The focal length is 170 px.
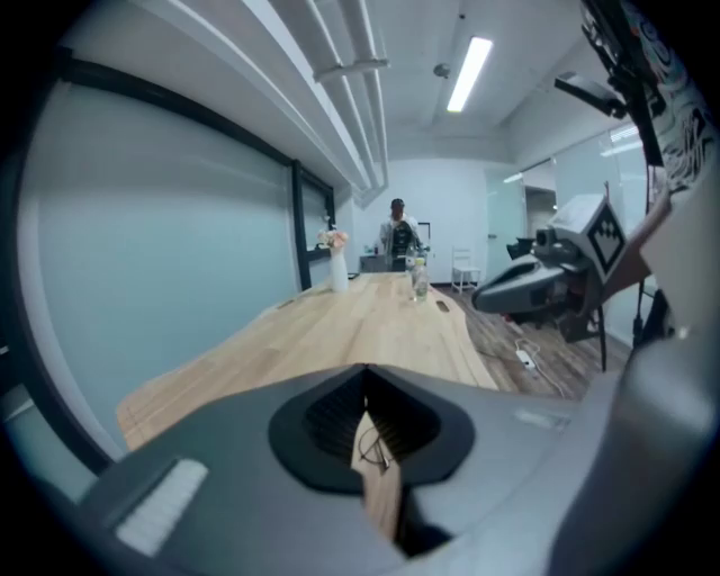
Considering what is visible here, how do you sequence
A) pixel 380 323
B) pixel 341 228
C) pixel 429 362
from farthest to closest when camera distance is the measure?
1. pixel 341 228
2. pixel 380 323
3. pixel 429 362

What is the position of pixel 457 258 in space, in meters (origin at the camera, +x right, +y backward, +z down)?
(1.853, -3.060, -0.491)

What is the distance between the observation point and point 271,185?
114.1 cm

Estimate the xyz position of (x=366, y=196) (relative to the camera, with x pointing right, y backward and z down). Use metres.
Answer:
(0.068, -3.128, -1.716)

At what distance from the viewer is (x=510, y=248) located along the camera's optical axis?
5.256 feet

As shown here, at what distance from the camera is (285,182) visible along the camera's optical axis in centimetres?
130.3

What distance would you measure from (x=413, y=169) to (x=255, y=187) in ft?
9.82

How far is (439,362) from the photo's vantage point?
0.32 m

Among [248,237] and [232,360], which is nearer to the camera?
[232,360]

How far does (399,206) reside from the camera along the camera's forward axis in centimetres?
218.6

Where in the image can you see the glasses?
(372, 447)

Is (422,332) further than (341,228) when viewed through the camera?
No

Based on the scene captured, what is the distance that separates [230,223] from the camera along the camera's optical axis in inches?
32.17

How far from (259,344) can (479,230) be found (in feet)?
12.32

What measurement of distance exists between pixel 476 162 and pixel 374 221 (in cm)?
244.6

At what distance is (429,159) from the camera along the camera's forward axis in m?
2.76

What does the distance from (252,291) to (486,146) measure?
4567 mm

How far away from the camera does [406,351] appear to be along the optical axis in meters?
0.38
